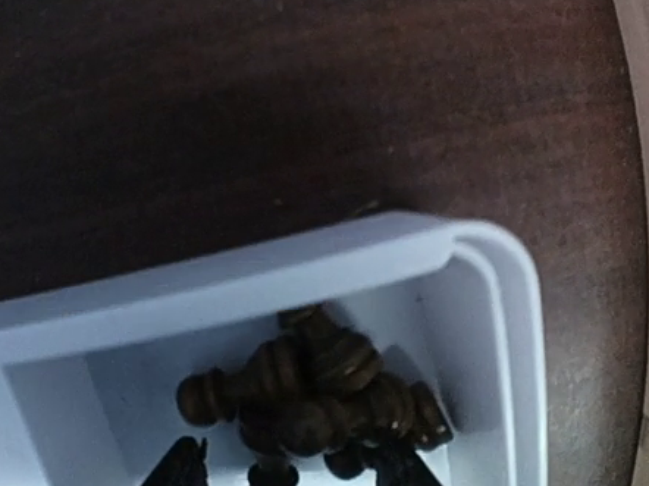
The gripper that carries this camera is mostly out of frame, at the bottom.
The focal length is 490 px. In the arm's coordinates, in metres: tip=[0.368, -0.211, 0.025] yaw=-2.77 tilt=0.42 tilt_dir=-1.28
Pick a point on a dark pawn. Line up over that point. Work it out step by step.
Dark pawn: at (209, 397)
Going straight down, the gripper lands at: (292, 462)
Error right in the image ≈ -0.017 m
Error up in the image ≈ 0.014 m
Image right, in the arm's axes = (cos(yaw), sin(yaw)) = (cos(-2.77), sin(-2.77)) = (-0.932, -0.363)
Image up, in the arm's axes = (-sin(yaw), cos(yaw)) = (0.363, -0.932)
Move = error right × image right + error up × image up = -0.017 × (-0.932, -0.363) + 0.014 × (0.363, -0.932) = (0.021, -0.007) m
Target = tip + move = (0.368, -0.211) + (0.021, -0.007) = (0.389, -0.218) m
Length of the move = √(0.021² + (-0.007)²) = 0.022 m
Lined up before moving (within 0.02 m)? 0.022 ≥ 0.02, so no
